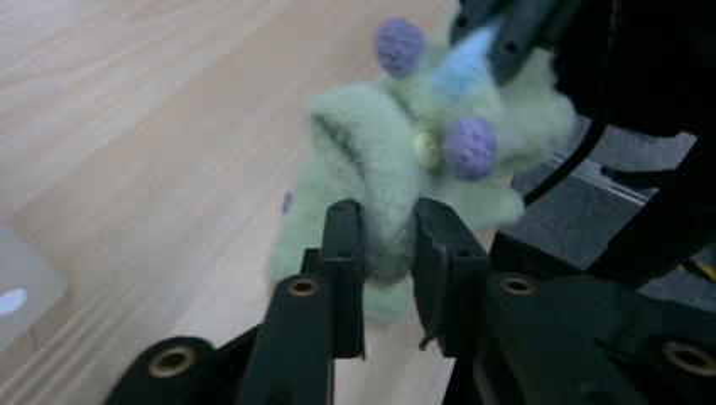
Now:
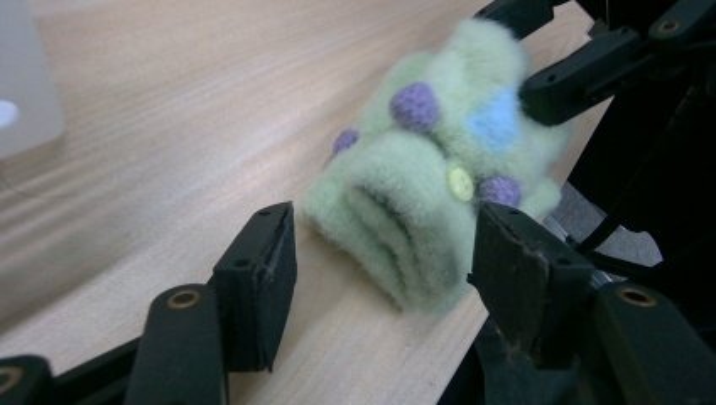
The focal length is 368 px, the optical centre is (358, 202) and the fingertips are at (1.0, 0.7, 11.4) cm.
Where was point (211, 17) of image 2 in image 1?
[157, 142]
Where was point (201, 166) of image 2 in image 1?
[182, 270]
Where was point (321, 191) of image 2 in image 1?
[276, 256]
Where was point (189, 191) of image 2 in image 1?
[178, 294]
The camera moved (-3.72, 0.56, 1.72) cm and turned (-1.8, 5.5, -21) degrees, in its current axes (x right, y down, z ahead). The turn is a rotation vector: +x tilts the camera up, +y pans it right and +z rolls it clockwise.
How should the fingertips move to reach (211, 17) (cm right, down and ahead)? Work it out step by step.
Same point in image 1: (157, 142)
Lens distortion: small
Without the rotation = (157, 142) rotated by (1.8, -5.5, 21) degrees = (147, 47)
Parallax in x = 147 - 211 = -64 px
Pixels from centre = 147 - 358 = -211 px
Depth = (focal length × move right - pixels from centre × move ahead) / parallax = (368 × (-3.72) - (-211) × 1.72) / (-64) = (-1368.96 - (-362.92)) / (-64) = -1006.04 / (-64) = 15.7 cm
Right of the camera = (x - centre x) × depth / focal length = (211 - 358) × 15.7 / 368 = -6.3 cm
Down from the camera = (y - centre y) × depth / focal length = (17 - 202) × 15.7 / 368 = -7.9 cm
From the fingertips = (right, down, depth) - fingertips = (-6.3, -7.9, 15.7) - (1.0, 0.7, 11.4) = (-7.3, -8.6, 4.3) cm
Between the fingers? no
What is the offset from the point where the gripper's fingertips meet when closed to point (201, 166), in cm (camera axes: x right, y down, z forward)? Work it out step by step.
Same point in image 1: (182, 270)
Lens distortion: small
Without the rotation = (182, 270) rotated by (1.8, -5.5, 21) degrees = (126, 184)
Parallax in x = 126 - 201 = -75 px
Pixels from centre = 126 - 358 = -232 px
Depth = (focal length × move right - pixels from centre × move ahead) / parallax = (368 × (-3.72) - (-232) × 1.72) / (-75) = (-1368.96 - (-399.04)) / (-75) = -969.92 / (-75) = 12.9 cm
Right of the camera = (x - centre x) × depth / focal length = (201 - 358) × 12.9 / 368 = -5.5 cm
Down from the camera = (y - centre y) × depth / focal length = (166 - 202) × 12.9 / 368 = -1.3 cm
From the fingertips = (right, down, depth) - fingertips = (-5.5, -1.3, 12.9) - (1.0, 0.7, 11.4) = (-6.5, -2.0, 1.5) cm
Between the fingers? no
